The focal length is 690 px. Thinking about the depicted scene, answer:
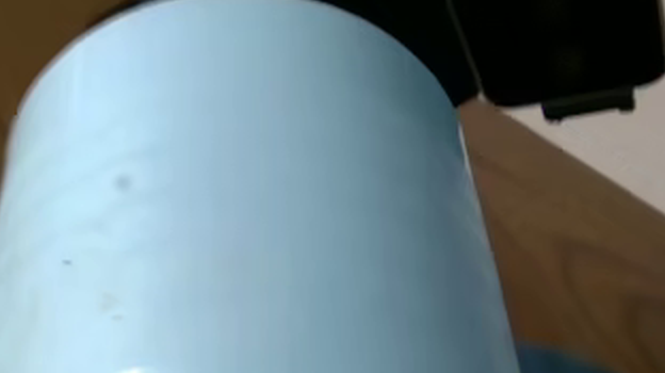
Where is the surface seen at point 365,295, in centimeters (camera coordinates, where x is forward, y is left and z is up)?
(7.3, -0.3, -1.2)

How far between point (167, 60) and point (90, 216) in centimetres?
2.4

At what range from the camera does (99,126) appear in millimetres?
85

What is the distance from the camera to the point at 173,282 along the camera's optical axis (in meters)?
0.070

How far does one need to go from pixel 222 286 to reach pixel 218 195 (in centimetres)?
1.2

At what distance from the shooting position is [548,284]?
21.85 inches

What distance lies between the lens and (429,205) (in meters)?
0.088

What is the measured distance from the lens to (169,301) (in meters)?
0.069

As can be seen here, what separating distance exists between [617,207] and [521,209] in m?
0.083

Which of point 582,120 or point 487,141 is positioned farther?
point 487,141

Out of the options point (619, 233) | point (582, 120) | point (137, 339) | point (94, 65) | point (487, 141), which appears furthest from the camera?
point (487, 141)

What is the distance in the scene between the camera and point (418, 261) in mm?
81

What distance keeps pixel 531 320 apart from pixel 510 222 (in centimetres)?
13.7

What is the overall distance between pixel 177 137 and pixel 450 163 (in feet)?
0.133

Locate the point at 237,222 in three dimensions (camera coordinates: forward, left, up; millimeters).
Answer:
(74, 10, -4)

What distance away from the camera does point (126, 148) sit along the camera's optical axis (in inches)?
3.20

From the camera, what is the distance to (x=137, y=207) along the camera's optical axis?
0.076 meters

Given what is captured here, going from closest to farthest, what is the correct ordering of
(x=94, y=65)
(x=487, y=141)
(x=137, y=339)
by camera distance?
(x=137, y=339), (x=94, y=65), (x=487, y=141)

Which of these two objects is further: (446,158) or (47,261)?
(446,158)

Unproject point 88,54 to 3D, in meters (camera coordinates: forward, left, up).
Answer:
(0.095, 0.034, 0.018)

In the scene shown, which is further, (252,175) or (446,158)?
(446,158)

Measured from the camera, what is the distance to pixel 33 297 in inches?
2.96
